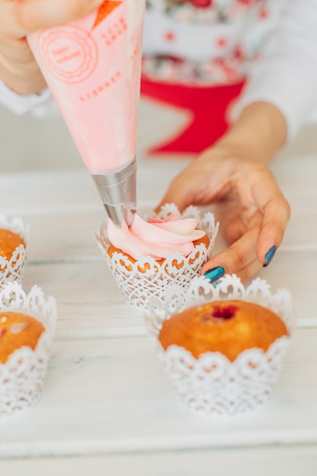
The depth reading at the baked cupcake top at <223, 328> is 50.8 cm.
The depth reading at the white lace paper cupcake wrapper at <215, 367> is 49.1 cm.
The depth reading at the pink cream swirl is 59.6 cm.
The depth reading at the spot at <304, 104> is 84.7 cm.
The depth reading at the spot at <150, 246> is 59.4 cm.
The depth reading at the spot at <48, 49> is 50.1 cm.
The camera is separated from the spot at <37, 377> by 52.1 cm.
